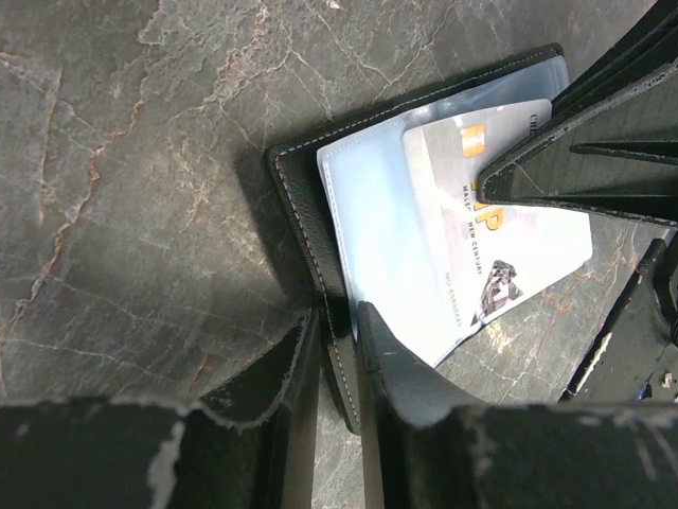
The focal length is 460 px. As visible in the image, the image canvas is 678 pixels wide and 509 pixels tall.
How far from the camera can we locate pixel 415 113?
0.524 feet

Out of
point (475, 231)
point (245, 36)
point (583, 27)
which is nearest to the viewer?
point (245, 36)

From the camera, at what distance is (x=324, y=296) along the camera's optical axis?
0.150 m

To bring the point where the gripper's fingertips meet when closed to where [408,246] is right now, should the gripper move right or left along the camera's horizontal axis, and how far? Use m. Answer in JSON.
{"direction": "right", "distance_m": 0.025}

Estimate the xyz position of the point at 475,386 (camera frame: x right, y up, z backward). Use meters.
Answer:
(0.061, -0.059, -0.204)

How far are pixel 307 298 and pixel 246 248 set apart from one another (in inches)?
1.09

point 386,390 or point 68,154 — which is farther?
point 68,154

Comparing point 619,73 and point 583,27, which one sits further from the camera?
point 583,27

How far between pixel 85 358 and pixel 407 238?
105mm

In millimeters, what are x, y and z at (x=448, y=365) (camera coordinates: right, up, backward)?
(46, -47, -193)

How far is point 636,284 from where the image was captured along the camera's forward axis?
0.912 feet

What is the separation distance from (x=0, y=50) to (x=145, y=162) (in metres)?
0.037

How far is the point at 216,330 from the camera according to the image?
136mm

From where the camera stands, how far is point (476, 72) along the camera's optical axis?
0.181 metres

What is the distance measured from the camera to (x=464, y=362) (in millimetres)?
199

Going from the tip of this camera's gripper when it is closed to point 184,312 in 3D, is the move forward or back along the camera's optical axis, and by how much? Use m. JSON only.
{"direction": "back", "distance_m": 0.019}

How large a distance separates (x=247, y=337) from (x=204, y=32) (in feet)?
0.289

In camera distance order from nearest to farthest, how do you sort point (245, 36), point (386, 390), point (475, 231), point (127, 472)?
point (127, 472) → point (386, 390) → point (245, 36) → point (475, 231)

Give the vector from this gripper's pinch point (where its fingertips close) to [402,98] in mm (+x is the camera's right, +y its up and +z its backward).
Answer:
(23, 74, -13)

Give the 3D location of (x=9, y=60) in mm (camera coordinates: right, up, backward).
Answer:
(-74, 43, -102)

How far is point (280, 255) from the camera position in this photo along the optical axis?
14.4cm

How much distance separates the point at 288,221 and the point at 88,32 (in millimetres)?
70

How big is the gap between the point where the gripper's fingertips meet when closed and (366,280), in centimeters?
1.5

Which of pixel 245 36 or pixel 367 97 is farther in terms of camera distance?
pixel 367 97

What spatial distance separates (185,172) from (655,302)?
1.002 feet

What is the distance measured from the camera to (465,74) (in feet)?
0.581

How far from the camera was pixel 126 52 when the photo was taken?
115 millimetres
